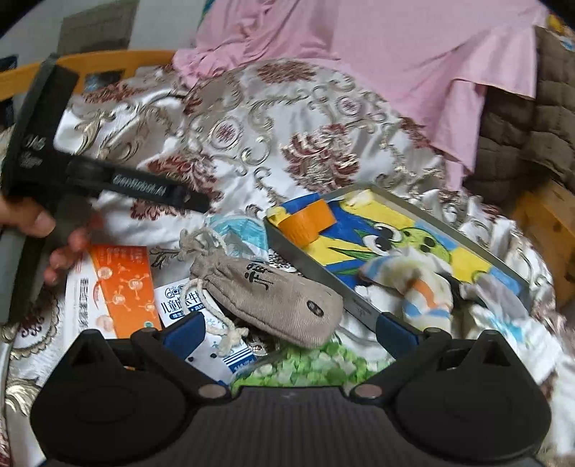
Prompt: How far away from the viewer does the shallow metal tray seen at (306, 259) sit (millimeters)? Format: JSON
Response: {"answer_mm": 284}

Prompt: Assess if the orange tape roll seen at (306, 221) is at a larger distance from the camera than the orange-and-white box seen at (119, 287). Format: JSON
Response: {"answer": true}

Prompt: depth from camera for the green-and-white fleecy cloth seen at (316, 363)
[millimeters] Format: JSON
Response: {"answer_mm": 175}

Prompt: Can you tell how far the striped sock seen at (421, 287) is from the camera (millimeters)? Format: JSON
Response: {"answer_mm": 223}

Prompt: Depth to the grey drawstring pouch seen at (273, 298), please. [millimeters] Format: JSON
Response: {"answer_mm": 191}

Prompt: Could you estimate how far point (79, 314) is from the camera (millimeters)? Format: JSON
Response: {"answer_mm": 137}

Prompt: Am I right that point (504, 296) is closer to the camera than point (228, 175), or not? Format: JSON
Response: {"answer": true}

